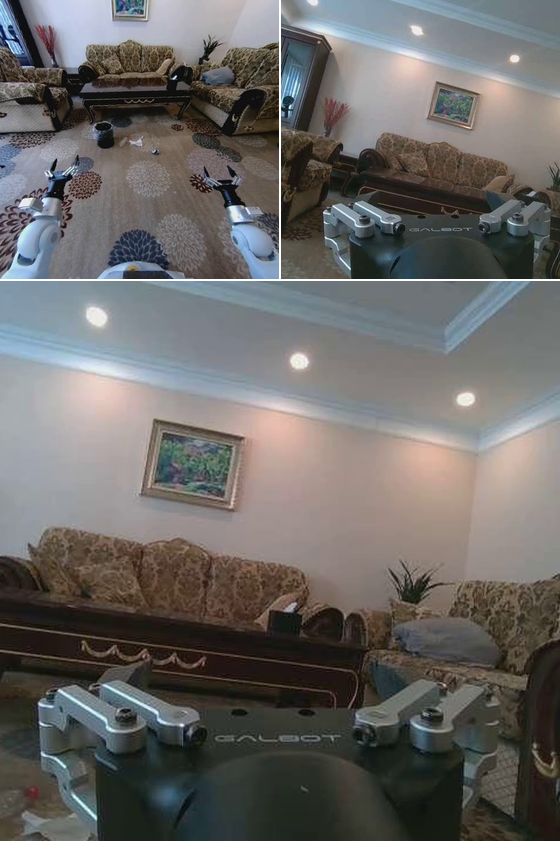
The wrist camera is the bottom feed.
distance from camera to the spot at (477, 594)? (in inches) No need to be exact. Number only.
107
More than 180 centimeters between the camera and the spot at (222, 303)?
yep
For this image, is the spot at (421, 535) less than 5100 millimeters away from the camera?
yep
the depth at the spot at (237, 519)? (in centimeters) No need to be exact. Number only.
370
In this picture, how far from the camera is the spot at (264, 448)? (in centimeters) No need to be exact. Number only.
380
